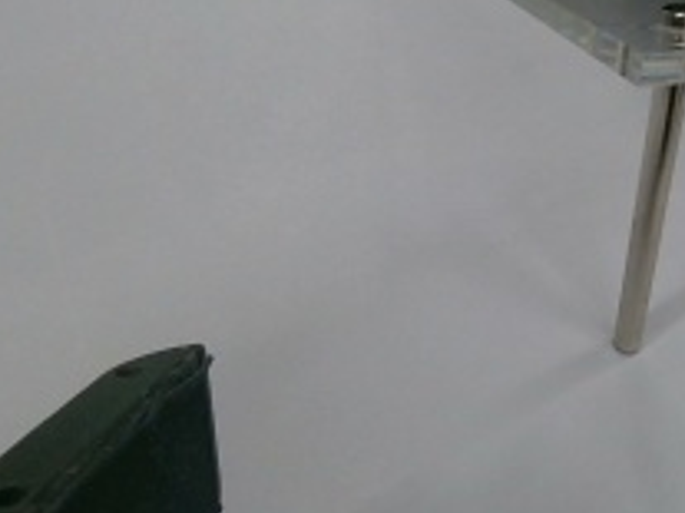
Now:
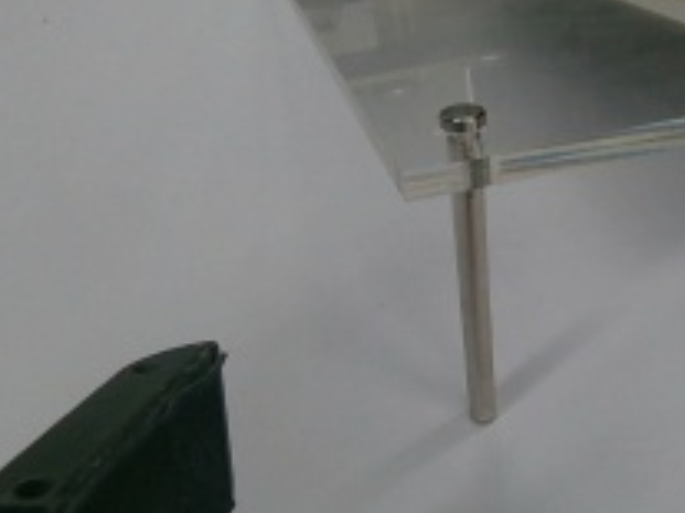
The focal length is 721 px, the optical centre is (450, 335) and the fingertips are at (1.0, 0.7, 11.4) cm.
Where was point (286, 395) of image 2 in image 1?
[417, 316]
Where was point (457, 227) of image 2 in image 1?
[650, 131]
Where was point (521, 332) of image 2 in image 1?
[674, 266]
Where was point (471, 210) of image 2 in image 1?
[672, 111]
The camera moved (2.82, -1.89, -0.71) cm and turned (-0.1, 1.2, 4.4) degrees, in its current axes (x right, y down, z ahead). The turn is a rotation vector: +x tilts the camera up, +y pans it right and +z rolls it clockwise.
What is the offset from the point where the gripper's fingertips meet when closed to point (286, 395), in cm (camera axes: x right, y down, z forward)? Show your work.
In image 1: (417, 316)
Lens distortion: small
With the camera's turn undone = (417, 316) rotated by (0.1, -1.2, -4.4) degrees = (400, 318)
Shift in x = 400 − 286 = 114 px
Pixels from centre = 400 − 450 = -50 px
Depth = (focal length × move right − pixels from centre × move ahead) / shift = (721 × 2.82 − (-50) × (-0.71)) / 114 = (2033.22 − 35.5) / 114 = 1997.72 / 114 = 17.5 cm
Right of the camera = (x − centre x) × depth / focal length = (286 − 450) × 17.5 / 721 = -4.0 cm
Down from the camera = (y − centre y) × depth / focal length = (395 − 335) × 17.5 / 721 = 1.5 cm
Offset = (right, down, depth) − fingertips = (-4.0, 1.5, 17.5) − (1.0, 0.7, 11.4) = (-5.0, 0.8, 6.1) cm
If I closed now, would that point be between the fingertips? no
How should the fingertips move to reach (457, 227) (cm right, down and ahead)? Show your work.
In image 1: (650, 131)
Lens distortion: small
With the camera's turn undone = (650, 131) rotated by (0.1, -1.2, -4.4) degrees = (618, 117)
Shift in x = 618 − 457 = 161 px
Pixels from centre = 618 − 450 = 168 px
Depth = (focal length × move right − pixels from centre × move ahead) / shift = (721 × 2.82 − 168 × (-0.71)) / 161 = (2033.22 − (-119.28)) / 161 = 2152.5 / 161 = 13.4 cm
Right of the camera = (x − centre x) × depth / focal length = (457 − 450) × 13.4 / 721 = 0.1 cm
Down from the camera = (y − centre y) × depth / focal length = (227 − 335) × 13.4 / 721 = -2.0 cm
Offset = (right, down, depth) − fingertips = (0.1, -2.0, 13.4) − (1.0, 0.7, 11.4) = (-0.9, -2.7, 2.0) cm
If I closed now, would that point be between the fingertips? no
